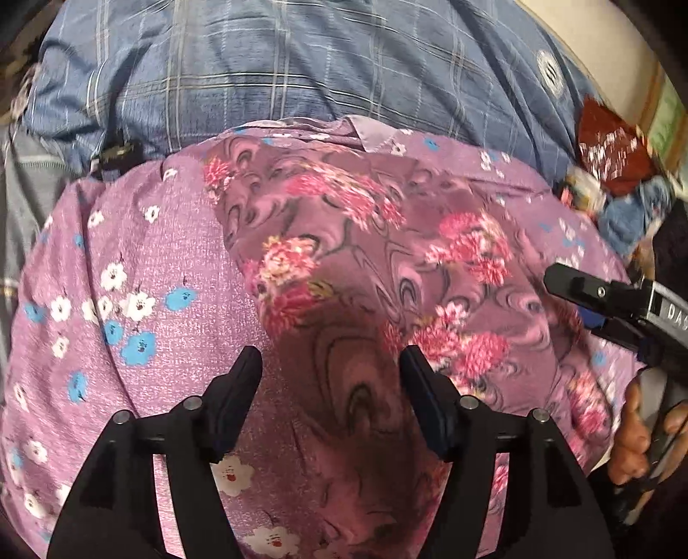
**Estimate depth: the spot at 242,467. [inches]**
3.7 in

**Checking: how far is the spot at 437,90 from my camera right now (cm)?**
29.5 cm

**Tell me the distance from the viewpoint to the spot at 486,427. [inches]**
2.4 in

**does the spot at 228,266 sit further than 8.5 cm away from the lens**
yes

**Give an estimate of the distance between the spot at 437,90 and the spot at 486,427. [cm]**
41.6 cm

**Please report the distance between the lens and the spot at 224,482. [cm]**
8.8 cm

